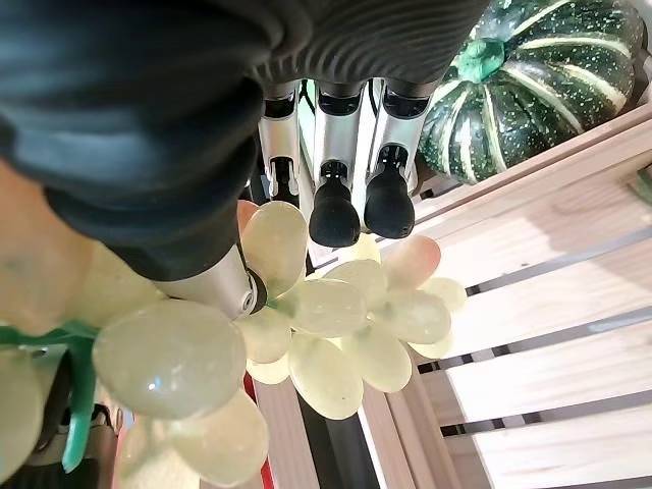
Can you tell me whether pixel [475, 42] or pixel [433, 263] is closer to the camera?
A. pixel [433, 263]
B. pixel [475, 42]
A
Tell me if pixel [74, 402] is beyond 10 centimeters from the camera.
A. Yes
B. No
B
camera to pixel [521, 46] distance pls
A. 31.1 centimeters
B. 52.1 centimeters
A
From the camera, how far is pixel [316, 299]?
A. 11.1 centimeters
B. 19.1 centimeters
A
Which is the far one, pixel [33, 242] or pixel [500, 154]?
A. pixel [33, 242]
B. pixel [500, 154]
B
